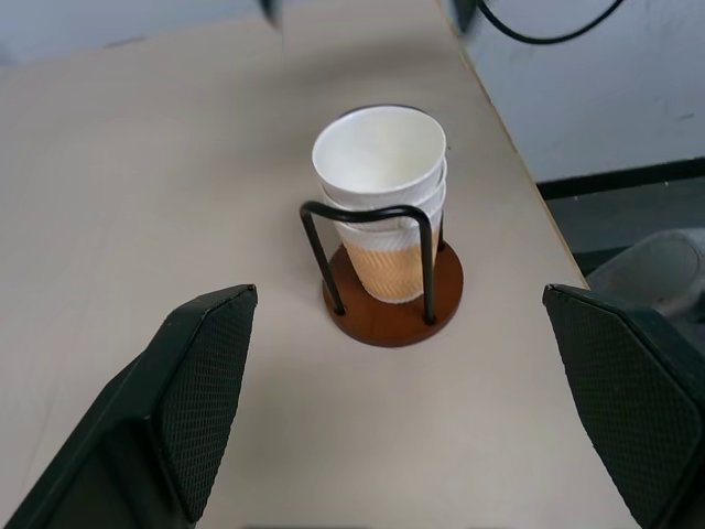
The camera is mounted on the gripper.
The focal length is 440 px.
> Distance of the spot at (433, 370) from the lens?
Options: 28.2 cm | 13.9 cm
28.2 cm
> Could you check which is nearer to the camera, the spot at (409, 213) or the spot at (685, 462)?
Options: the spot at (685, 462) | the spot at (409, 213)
the spot at (685, 462)
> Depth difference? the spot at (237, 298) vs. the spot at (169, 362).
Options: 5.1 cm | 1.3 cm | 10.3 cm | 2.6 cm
2.6 cm
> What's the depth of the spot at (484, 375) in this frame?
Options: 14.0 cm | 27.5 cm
27.5 cm
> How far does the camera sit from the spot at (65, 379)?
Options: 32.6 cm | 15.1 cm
32.6 cm
